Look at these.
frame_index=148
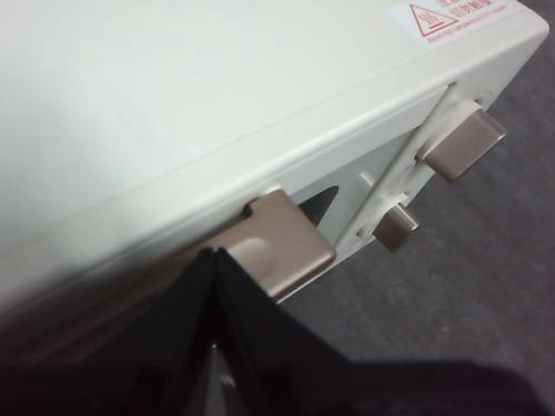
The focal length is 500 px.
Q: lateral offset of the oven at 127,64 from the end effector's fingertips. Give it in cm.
Maybe 2.6 centimetres left.
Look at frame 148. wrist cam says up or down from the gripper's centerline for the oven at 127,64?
In the picture, up.
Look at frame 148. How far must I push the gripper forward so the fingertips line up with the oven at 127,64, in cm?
Roughly 4.3 centimetres ahead of the tips.
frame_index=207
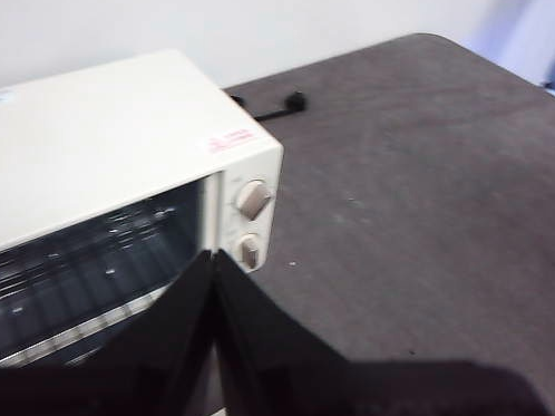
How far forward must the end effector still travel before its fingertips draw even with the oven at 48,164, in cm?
29.1 centimetres more.
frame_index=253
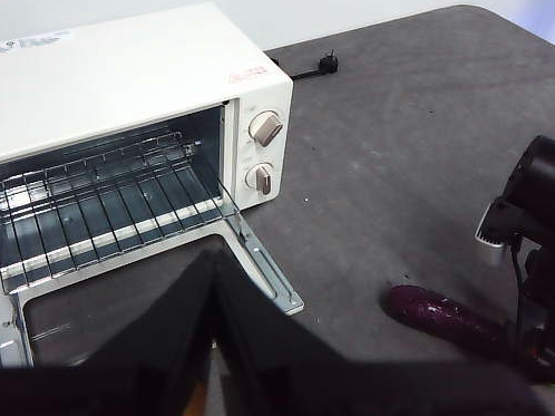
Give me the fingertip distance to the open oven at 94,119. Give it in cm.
About 36.7 centimetres from the open oven at 94,119.
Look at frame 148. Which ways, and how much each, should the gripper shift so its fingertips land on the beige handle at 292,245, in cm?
Travel 2.0 centimetres right, 0.5 centimetres up and 1.1 centimetres forward.
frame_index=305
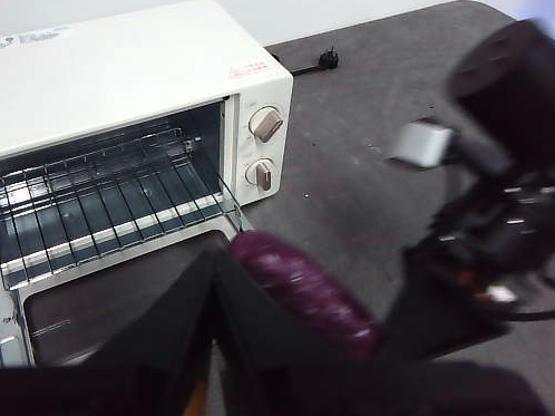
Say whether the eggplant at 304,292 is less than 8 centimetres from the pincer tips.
No.
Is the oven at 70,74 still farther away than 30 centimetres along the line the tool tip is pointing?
Yes.
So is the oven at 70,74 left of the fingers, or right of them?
The oven at 70,74? left.
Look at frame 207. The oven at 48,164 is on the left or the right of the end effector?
For the oven at 48,164, it's left.
